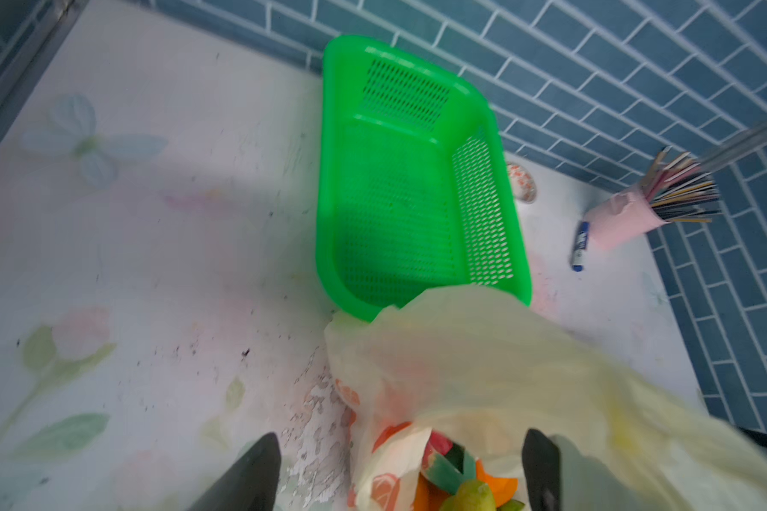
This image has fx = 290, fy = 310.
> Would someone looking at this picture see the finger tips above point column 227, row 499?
yes
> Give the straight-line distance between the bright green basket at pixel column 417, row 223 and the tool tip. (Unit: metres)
0.379 m
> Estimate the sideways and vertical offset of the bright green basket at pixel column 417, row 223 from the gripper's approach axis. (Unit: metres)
right 0.032 m; down 0.044 m
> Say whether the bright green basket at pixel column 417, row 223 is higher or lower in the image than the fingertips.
higher
